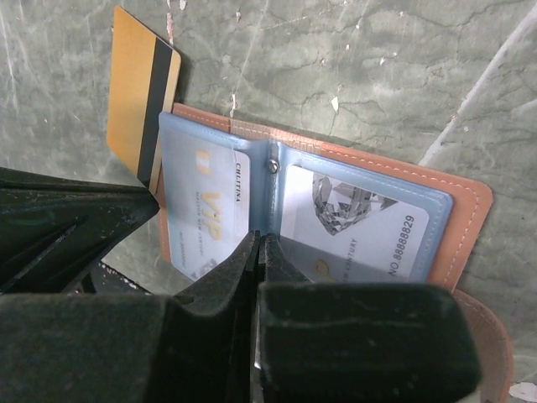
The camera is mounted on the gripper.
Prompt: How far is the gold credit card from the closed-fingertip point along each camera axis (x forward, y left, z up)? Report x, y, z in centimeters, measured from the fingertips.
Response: (1.3, 6.0, 8.3)

